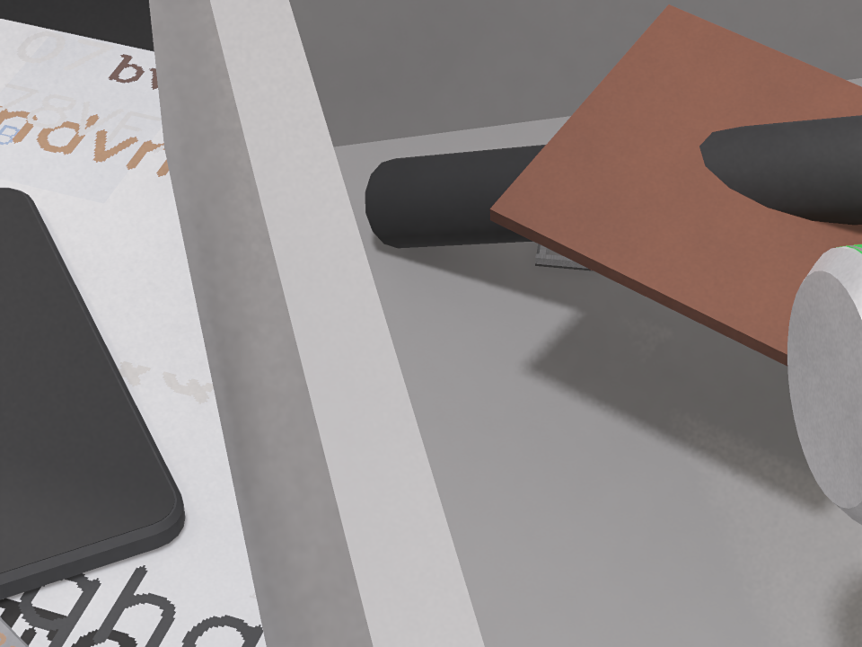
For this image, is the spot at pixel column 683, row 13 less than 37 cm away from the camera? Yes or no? no
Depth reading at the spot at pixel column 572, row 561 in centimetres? That's 49.9 cm.
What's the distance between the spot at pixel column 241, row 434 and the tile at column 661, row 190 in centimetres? They're about 11.5 cm apart.
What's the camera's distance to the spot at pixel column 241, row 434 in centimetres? Roughly 46.0 cm from the viewpoint.
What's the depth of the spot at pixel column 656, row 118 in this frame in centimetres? I'd say 50.4 cm.
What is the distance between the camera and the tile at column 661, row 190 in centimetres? The depth is 49.0 cm.
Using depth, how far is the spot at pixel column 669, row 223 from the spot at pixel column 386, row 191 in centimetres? Around 10.8 cm, point to point.
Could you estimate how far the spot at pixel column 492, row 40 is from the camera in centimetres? About 60.6 cm from the camera.
